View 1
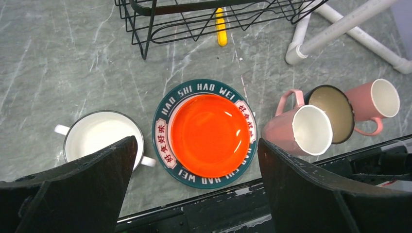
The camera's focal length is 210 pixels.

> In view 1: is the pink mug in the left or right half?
right
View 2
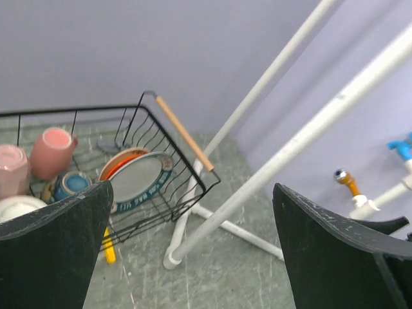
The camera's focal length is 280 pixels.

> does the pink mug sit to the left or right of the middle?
left
